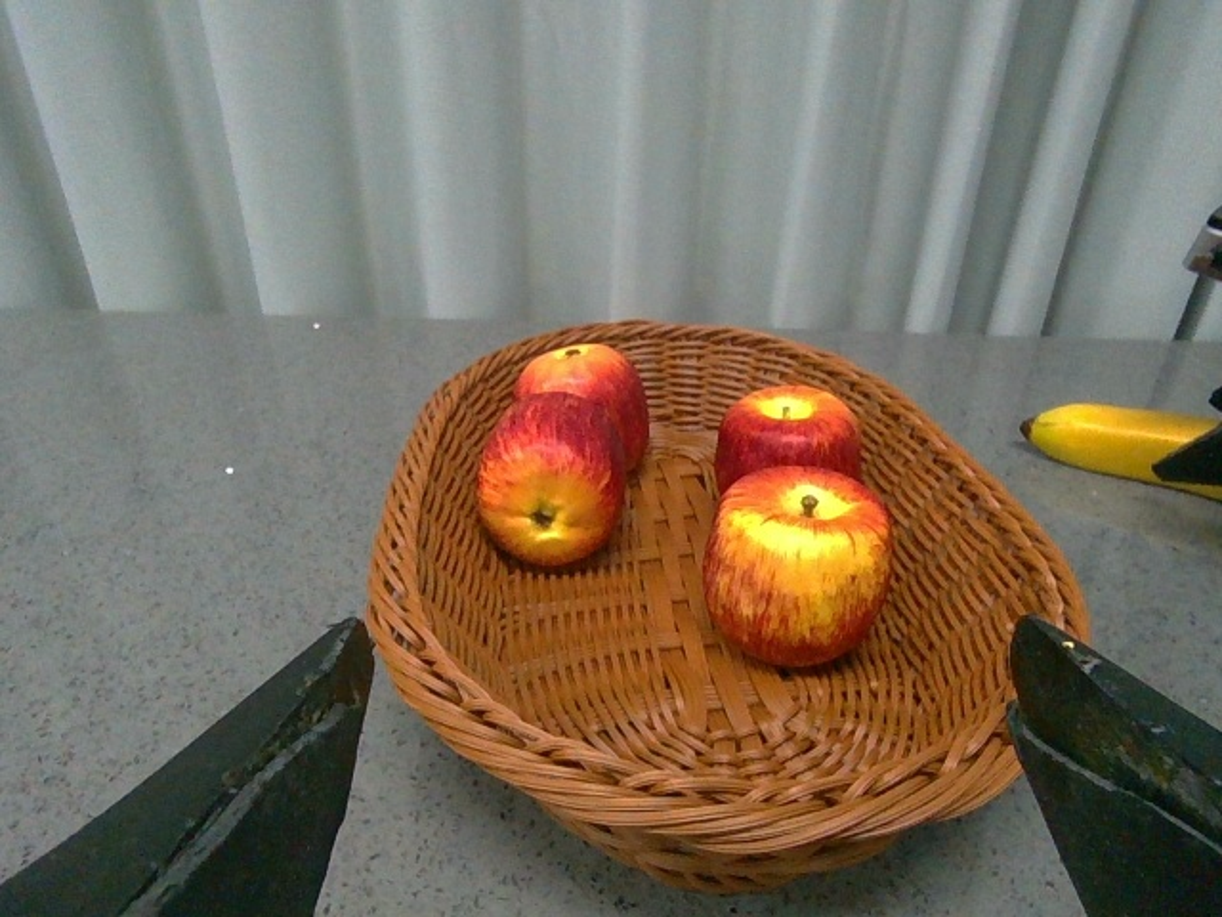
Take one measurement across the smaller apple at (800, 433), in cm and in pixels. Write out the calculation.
Physical span ≈ 6.3 cm
Edge pixels: (717, 442), (858, 428)
Span in the image = √((858 - 717)² + (442 - 428)²) = 142 px
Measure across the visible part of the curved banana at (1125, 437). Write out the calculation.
Physical span ≈ 4.1 cm
Edge pixels: (1117, 475), (1133, 408)
Span in the image = √((1133 - 1117)² + (475 - 408)²) = 69 px
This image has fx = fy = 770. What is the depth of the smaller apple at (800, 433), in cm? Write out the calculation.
Depth = focal length × physical span / span in the image = 770 × 6.3 / 142 = 34.2 cm
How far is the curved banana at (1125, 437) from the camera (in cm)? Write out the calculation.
Depth = focal length × physical span / span in the image = 770 × 4.1 / 69 = 45.8 cm
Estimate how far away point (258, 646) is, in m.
0.307
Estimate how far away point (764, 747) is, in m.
0.251
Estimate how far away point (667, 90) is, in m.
0.587
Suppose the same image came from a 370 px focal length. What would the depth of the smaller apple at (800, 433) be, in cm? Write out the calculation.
Depth = focal length × physical span / span in the image = 370 × 6.3 / 142 = 16.4 cm
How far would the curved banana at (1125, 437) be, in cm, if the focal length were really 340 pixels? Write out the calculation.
Depth = focal length × physical span / span in the image = 340 × 4.1 / 69 = 20.2 cm
